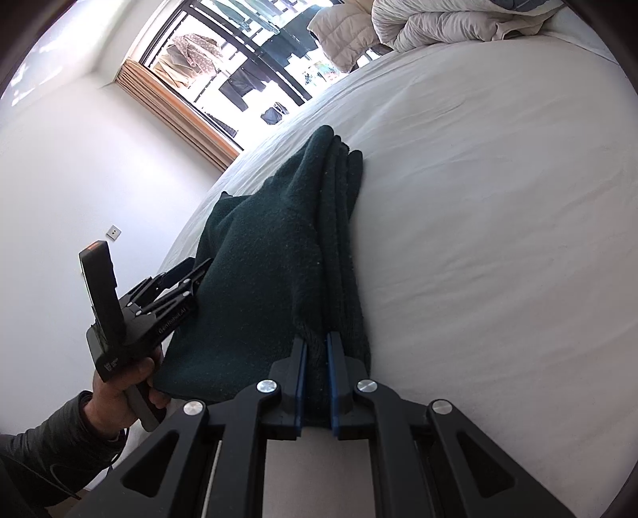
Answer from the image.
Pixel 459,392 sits 2.6 in from the camera.
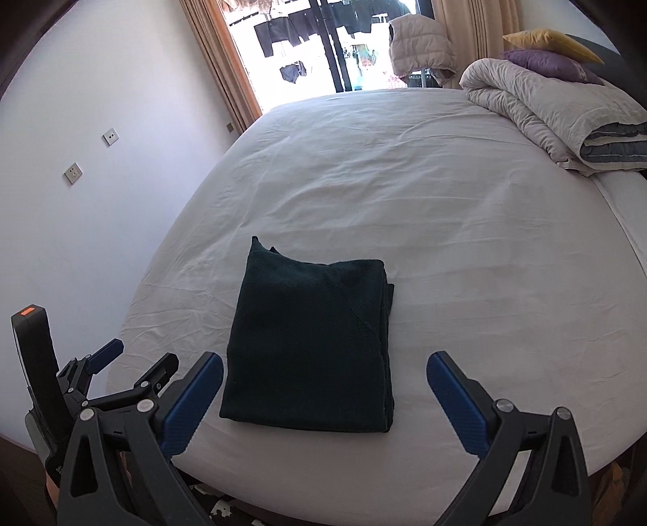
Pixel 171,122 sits 48.9 in from the camera.
